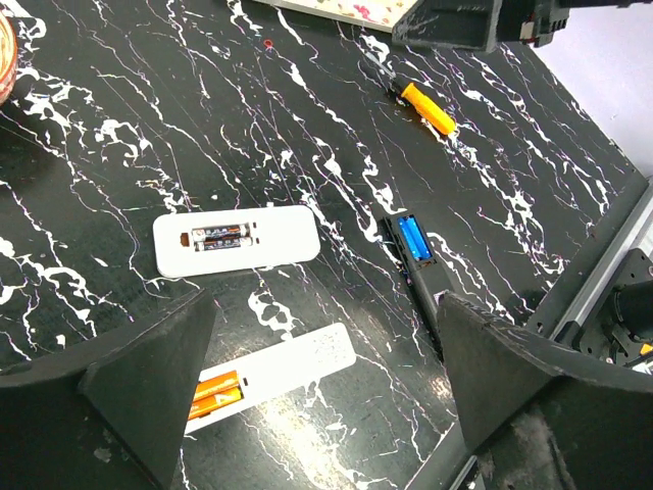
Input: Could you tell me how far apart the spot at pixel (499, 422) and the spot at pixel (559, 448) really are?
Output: About 0.025 m.
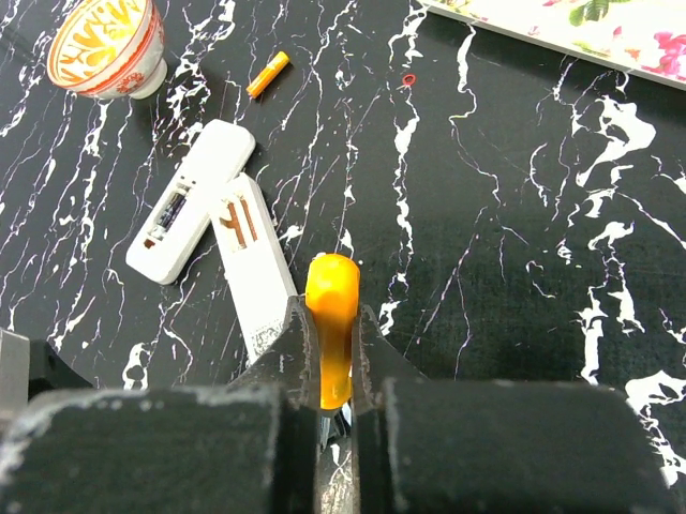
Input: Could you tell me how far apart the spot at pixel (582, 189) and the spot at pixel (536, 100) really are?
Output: About 0.066 m.
